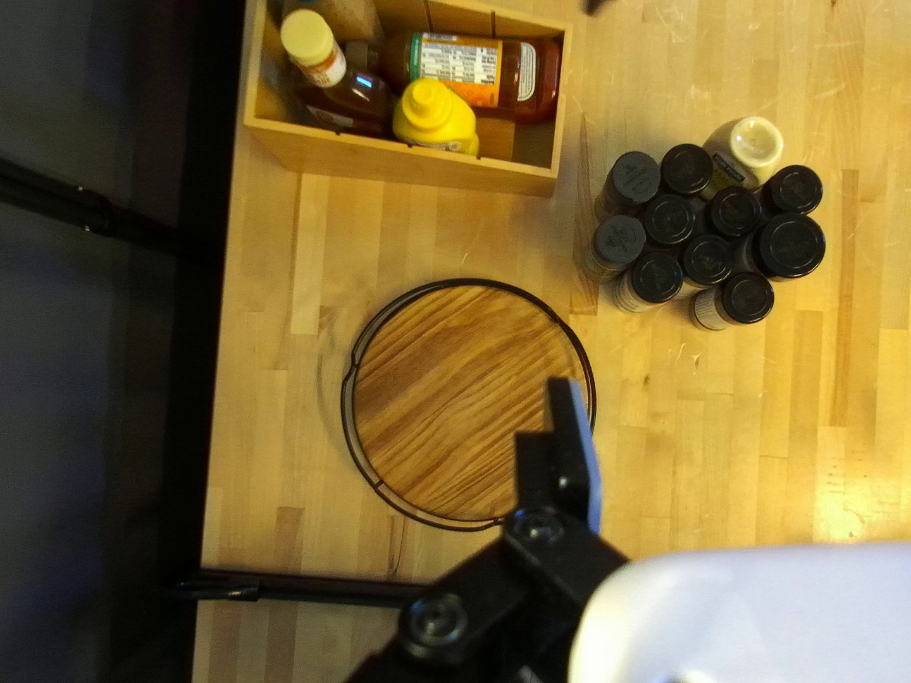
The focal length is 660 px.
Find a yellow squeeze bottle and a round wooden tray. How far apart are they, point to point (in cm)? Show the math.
Yellow squeeze bottle: at (433, 114), depth ≈ 53.8 cm
Round wooden tray: at (463, 347), depth ≈ 64.8 cm
Difference across the image ≈ 18.9 cm
Depth difference = 64.8 − 53.8 = 11.0 cm
Distance = √(difference across the image² + depth difference²) = √(18.9² + 11.0²) = 21.9 cm
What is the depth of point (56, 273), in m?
0.658
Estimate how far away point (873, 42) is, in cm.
67.2
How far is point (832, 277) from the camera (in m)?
0.668
